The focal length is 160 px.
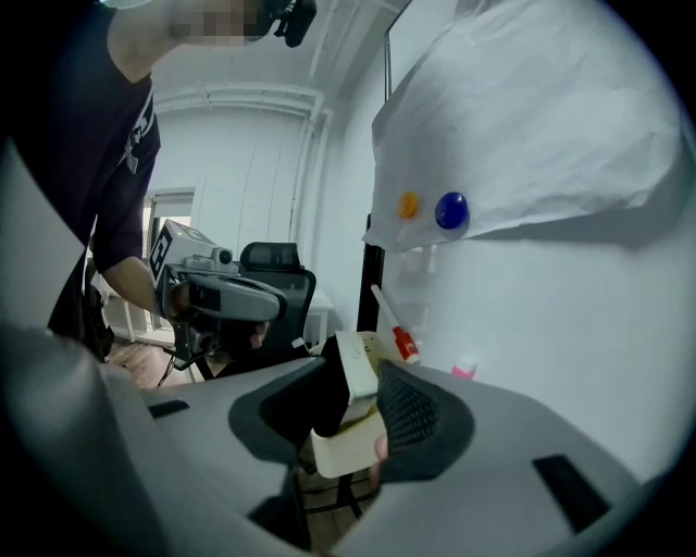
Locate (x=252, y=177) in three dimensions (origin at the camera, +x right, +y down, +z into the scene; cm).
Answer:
(-107.9, -111.7, 147.0)

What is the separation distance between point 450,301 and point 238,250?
6.313 feet

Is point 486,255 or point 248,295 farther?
point 248,295

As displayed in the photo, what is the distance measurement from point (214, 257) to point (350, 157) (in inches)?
67.90

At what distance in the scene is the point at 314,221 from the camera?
1.73 meters

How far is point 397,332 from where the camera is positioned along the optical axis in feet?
0.54

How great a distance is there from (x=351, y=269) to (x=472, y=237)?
44.89 inches

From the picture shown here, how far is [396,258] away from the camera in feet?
0.62

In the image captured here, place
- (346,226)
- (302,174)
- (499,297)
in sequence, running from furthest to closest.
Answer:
(302,174), (346,226), (499,297)

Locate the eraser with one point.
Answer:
(348, 440)

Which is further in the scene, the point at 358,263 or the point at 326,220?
the point at 326,220

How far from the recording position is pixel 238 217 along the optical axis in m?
1.48

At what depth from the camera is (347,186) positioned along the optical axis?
143.6cm

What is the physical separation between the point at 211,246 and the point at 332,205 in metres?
1.81

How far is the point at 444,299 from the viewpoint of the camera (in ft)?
0.41

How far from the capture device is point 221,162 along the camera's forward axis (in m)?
1.31

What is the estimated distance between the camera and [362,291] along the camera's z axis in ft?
0.79

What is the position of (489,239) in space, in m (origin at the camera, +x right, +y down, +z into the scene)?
(0.089, -0.026, 0.086)
